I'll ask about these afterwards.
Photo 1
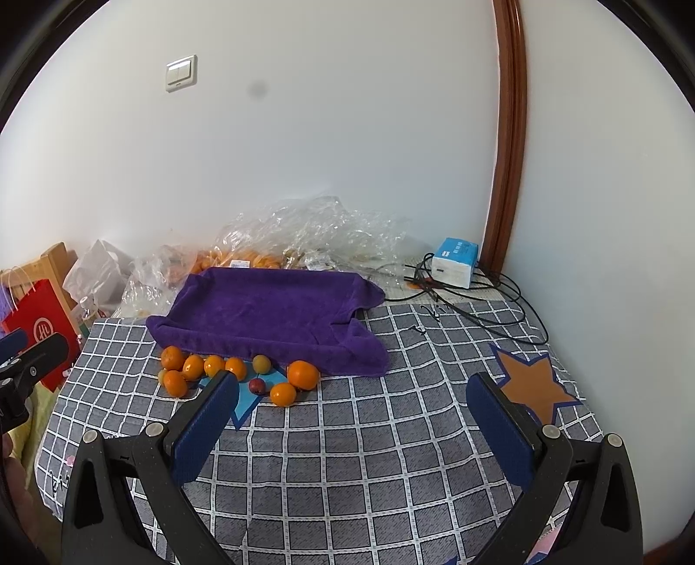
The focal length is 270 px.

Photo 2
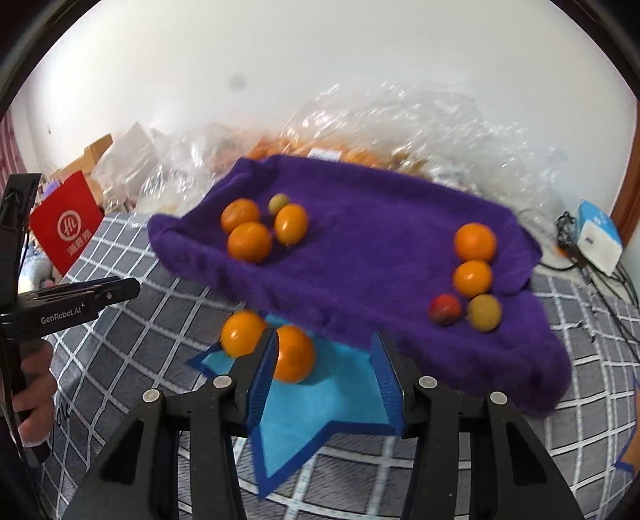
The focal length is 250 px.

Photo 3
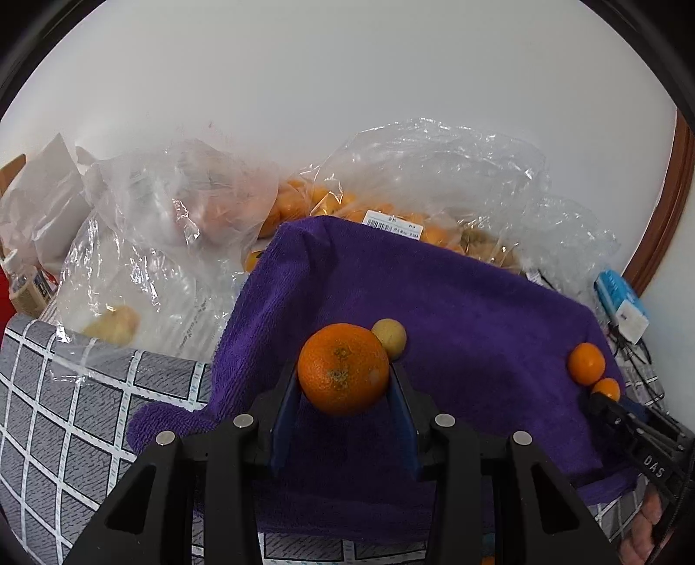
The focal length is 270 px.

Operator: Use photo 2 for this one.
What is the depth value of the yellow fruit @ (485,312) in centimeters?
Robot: 14.9
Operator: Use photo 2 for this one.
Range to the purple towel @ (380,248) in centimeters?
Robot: 22.4
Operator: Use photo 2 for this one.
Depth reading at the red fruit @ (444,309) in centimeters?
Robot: 15.5
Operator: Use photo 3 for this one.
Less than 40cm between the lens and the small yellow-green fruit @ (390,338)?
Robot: yes
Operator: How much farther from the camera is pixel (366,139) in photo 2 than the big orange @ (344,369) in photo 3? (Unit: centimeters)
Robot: 23.7
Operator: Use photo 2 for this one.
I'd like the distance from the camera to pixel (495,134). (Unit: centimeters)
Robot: 24.4
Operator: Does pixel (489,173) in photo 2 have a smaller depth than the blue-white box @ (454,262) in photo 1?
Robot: yes
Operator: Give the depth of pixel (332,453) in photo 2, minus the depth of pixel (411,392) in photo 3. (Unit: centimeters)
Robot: 2.3
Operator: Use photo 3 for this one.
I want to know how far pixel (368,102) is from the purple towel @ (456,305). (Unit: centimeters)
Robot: 24.8
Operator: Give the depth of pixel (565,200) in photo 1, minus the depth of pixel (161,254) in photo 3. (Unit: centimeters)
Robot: 22.1
